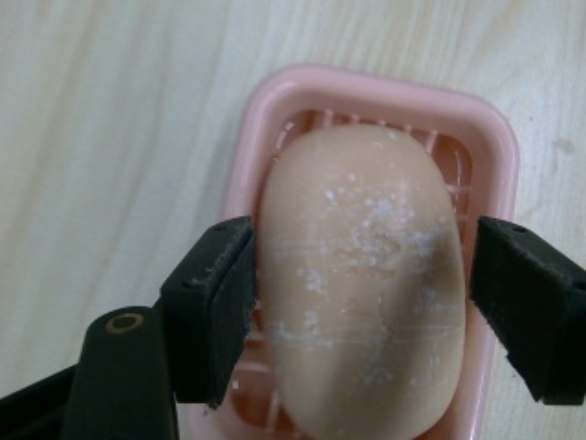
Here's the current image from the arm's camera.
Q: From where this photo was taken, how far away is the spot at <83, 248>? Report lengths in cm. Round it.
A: approximately 15 centimetres
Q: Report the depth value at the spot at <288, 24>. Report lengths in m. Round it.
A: approximately 0.15 metres
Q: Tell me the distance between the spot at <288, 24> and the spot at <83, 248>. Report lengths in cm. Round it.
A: approximately 11 centimetres
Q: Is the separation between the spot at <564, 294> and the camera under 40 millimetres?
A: no
